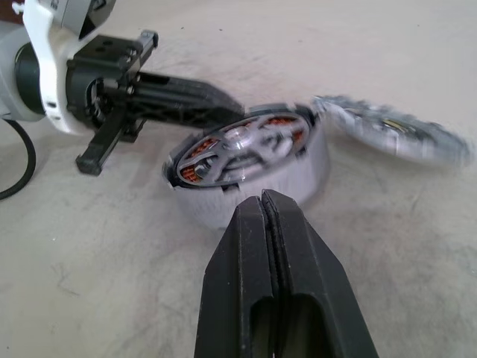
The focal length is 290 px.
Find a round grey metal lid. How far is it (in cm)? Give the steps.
Position in the image: (396, 133)
Endpoints: (314, 103), (471, 159)
Apparent size = √((471 - 314)² + (159 - 103)²) = 167 px
Real size ≈ 9.5 cm
Depth = focal length × real size / apparent size = 290 × 9.5 / 167 = 16.5 cm
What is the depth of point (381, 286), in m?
0.133
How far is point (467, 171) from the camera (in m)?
0.163
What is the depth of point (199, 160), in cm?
17.2
